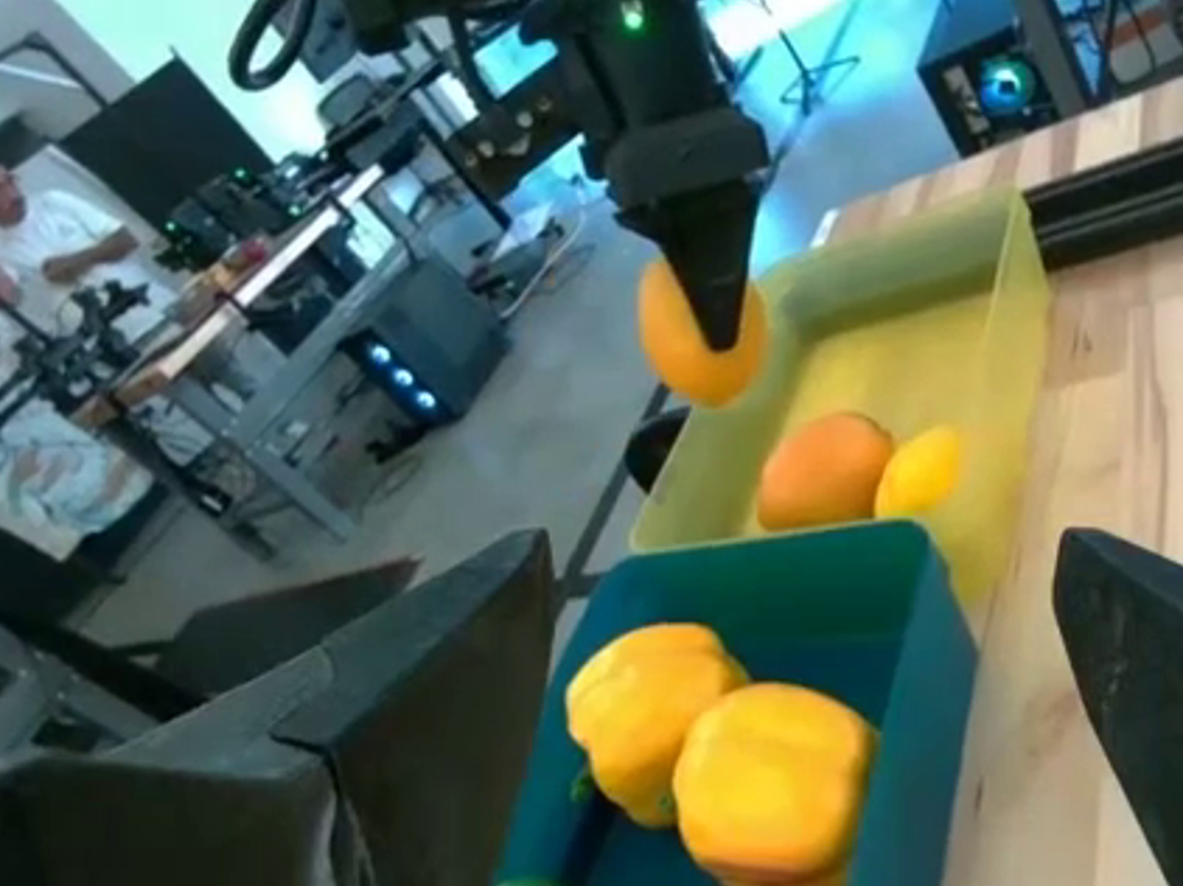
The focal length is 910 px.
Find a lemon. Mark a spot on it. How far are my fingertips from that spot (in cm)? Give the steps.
Where the fingertips would meet: pixel (805, 577), depth ~ 11.0 cm
Lemon: pixel (926, 469), depth ~ 42.1 cm
Forward = object depth - fingertip depth = 42.1 - 11.0 = 31.1 cm
Right of the fingertips ~ 8.5 cm
Down from the fingertips ~ 0.4 cm
Distance = sqrt(forward**2 + right**2 + down**2) = sqrt(31.1**2 + 8.5**2 + 0.4**2) = 32.2 cm
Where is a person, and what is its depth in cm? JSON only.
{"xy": [21, 222], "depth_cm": 299.9}
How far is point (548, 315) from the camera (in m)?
3.755
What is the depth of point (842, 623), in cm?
43.0
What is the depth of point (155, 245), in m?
3.348
